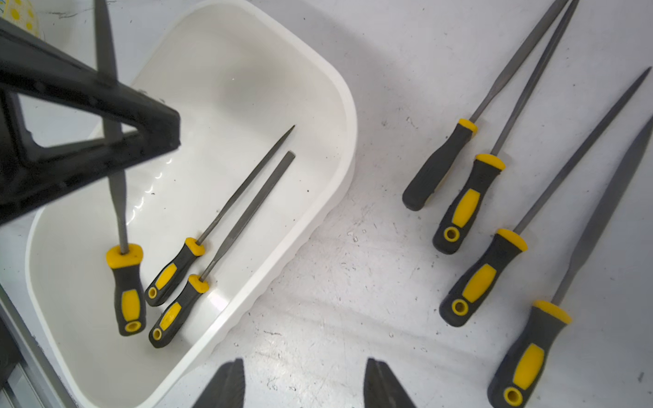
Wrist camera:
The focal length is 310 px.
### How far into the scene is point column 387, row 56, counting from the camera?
24.1 cm

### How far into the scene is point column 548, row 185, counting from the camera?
20.0 cm

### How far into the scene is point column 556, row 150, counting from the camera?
20.2 cm

